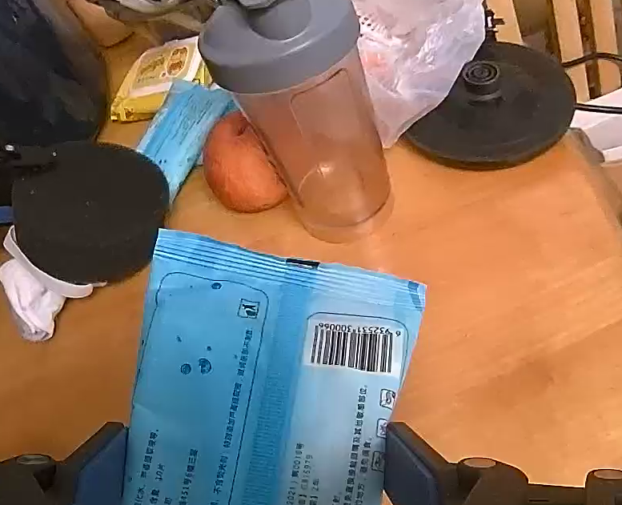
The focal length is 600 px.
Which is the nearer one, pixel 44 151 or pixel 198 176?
pixel 44 151

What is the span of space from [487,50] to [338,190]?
195mm

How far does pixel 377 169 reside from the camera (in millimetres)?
386

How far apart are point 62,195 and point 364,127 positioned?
228 millimetres

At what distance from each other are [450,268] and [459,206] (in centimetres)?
5.2

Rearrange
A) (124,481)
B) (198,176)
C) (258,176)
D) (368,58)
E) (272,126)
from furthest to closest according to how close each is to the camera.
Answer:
(198,176) > (258,176) > (368,58) > (272,126) > (124,481)

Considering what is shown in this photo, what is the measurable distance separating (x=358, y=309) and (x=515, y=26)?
0.437m

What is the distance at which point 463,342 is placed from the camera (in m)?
0.349

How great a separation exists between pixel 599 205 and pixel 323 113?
20.2 cm

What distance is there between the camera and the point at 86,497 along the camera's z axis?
0.330 feet

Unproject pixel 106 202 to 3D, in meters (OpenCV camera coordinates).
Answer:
(-0.151, -0.039, 0.429)

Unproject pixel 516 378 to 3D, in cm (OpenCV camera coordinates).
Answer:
(11.9, 7.0, 32.6)

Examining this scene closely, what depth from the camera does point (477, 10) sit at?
390 mm

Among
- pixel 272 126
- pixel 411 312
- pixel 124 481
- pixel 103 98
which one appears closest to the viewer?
pixel 124 481

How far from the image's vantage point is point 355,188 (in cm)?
38.3

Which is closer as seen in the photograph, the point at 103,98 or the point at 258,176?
the point at 258,176

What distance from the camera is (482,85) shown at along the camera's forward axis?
42.2 centimetres

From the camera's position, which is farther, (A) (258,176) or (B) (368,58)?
(A) (258,176)

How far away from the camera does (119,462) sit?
125mm

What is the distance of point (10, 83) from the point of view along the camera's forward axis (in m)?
0.484

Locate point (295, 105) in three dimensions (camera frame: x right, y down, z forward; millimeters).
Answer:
(-7, -79, 318)

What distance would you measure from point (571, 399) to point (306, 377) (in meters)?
0.229

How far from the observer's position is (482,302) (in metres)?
0.361
